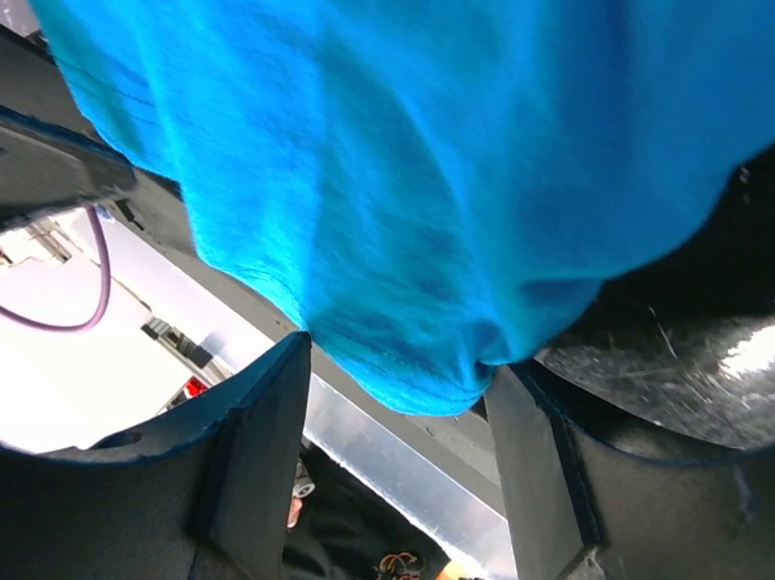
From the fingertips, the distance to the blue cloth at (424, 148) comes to 77 mm.
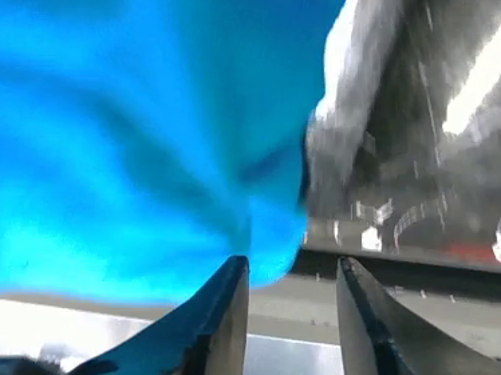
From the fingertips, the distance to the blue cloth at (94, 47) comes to 87 mm.
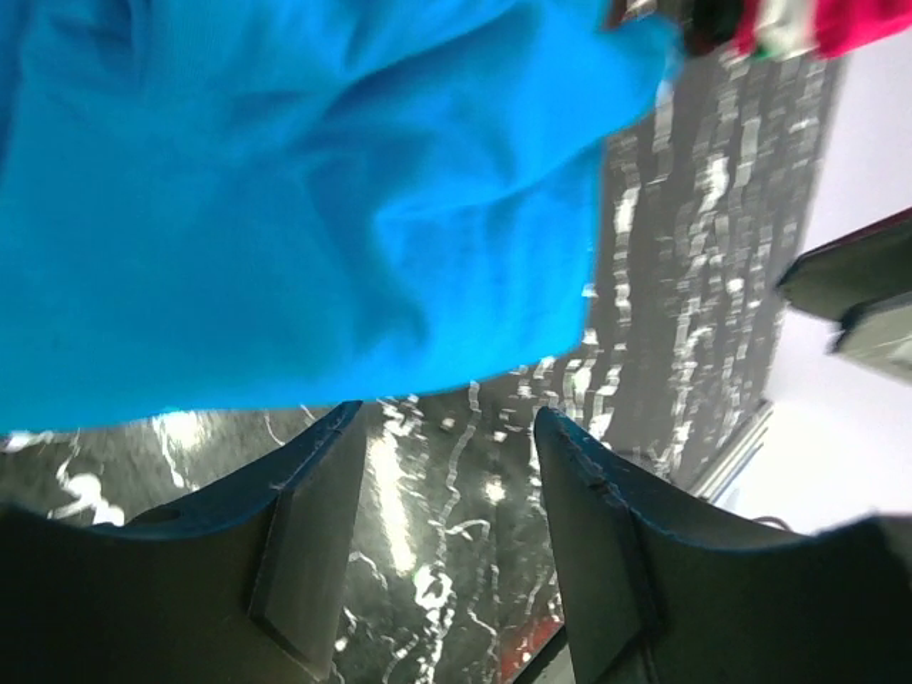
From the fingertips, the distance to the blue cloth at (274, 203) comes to 77 mm.
